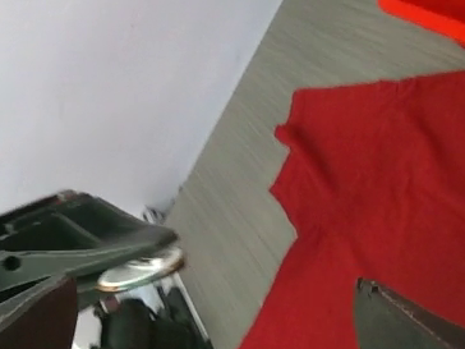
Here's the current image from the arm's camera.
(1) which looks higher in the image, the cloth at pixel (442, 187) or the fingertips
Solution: the cloth at pixel (442, 187)
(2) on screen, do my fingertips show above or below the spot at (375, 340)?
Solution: above
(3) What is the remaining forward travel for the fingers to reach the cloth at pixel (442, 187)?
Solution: approximately 23.2 cm
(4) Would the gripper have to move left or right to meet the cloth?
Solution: right
